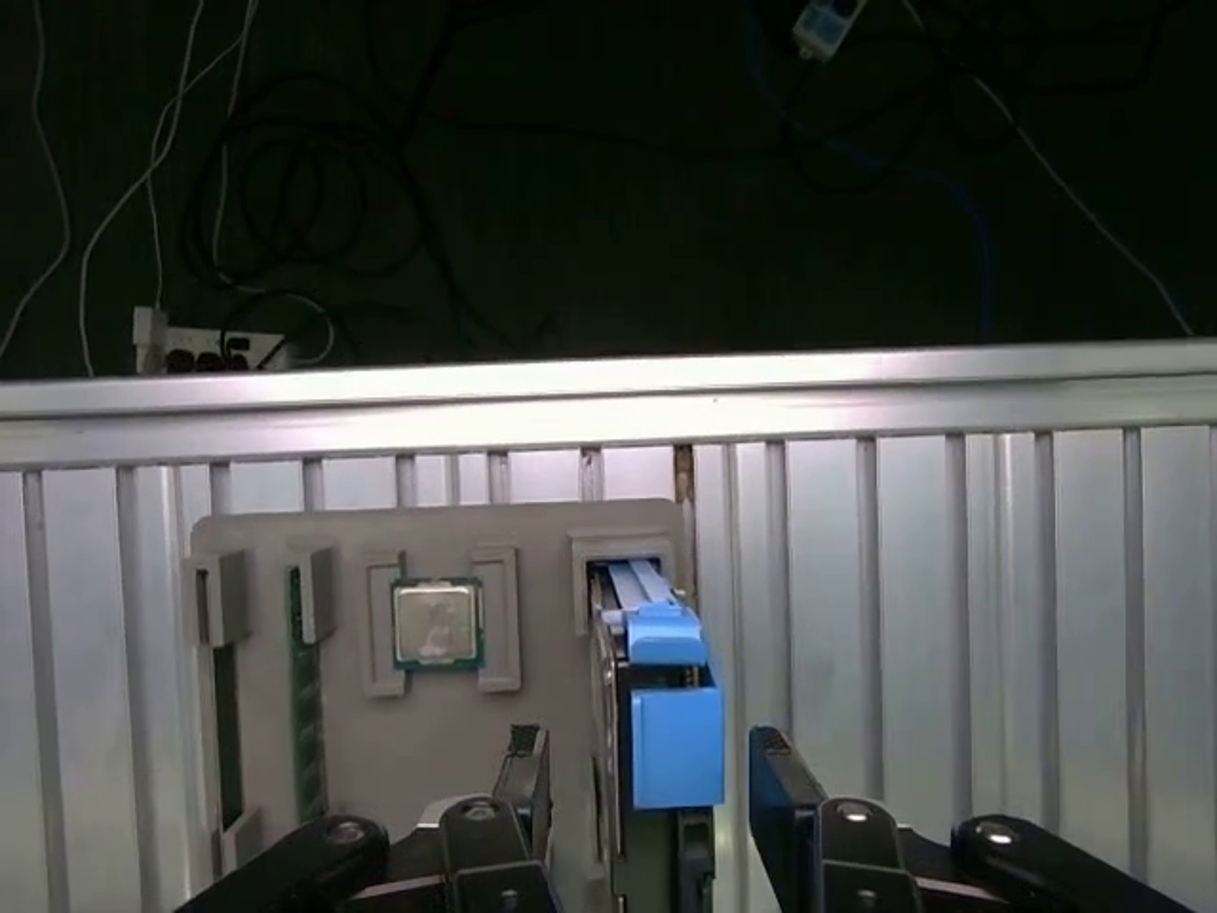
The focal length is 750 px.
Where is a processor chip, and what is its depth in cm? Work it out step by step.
Location: (436, 624)
Endpoints: (391, 624), (481, 621)
Span in the image = sqrt((481 - 391)^2 + (624 - 621)^2) = 90 px
Actual span ≈ 3.6 cm
Depth = focal length * actual span / span in the image = 750 * 3.6 / 90 = 30.0 cm
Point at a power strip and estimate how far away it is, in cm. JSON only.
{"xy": [198, 343], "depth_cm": 110.9}
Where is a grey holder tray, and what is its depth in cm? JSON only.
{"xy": [544, 552], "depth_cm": 31.5}
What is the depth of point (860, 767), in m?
0.33
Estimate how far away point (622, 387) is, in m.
0.32
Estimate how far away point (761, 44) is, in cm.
112.1
